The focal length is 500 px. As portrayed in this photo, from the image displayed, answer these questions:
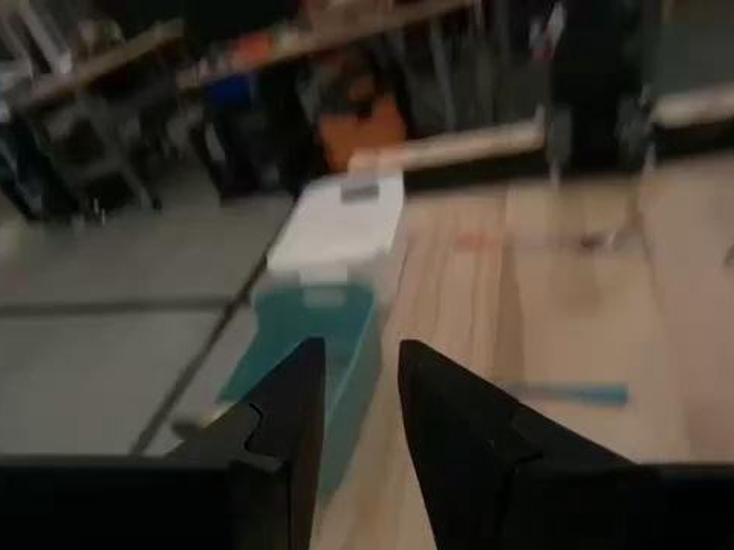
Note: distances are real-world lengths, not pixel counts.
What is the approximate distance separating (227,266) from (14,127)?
2.225 m

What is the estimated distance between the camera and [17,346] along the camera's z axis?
8.257 feet

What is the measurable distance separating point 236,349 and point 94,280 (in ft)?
4.976

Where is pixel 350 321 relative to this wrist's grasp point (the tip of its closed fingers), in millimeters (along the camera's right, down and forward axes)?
(-19, 29, 408)

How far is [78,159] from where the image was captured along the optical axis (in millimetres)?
3590

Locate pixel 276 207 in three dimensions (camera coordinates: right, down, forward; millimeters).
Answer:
(-558, -413, 2984)

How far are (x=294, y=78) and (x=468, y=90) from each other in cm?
111.0

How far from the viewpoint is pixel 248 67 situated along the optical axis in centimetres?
293.7

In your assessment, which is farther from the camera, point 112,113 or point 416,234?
point 112,113

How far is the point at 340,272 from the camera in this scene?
1.742 feet

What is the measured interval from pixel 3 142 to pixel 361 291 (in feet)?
13.269

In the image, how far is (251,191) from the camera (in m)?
3.281

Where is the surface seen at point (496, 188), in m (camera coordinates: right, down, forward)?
(0.180, -0.121, 0.714)

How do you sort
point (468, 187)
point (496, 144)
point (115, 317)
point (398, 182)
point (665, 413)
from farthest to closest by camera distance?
point (115, 317)
point (496, 144)
point (468, 187)
point (398, 182)
point (665, 413)

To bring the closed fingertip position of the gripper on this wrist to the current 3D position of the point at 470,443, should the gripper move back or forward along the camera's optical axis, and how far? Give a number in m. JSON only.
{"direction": "back", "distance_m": 0.040}

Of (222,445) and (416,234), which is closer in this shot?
(222,445)

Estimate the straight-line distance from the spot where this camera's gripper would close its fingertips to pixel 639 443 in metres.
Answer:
0.340

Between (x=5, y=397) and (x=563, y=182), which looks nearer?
(x=563, y=182)

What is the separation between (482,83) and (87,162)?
2.901m

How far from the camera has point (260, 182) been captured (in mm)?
3229

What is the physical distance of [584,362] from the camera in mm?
439

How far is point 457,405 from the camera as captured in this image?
0.244ft

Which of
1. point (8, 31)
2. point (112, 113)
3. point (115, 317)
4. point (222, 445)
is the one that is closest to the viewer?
point (222, 445)

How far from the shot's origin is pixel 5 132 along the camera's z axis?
3326 mm

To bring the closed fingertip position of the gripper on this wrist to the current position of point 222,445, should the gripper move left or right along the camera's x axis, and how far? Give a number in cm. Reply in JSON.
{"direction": "left", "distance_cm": 1.9}

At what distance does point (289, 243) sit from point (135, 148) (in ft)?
11.857

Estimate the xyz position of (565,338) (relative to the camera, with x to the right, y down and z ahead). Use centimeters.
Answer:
(17.9, 5.8, 46.5)
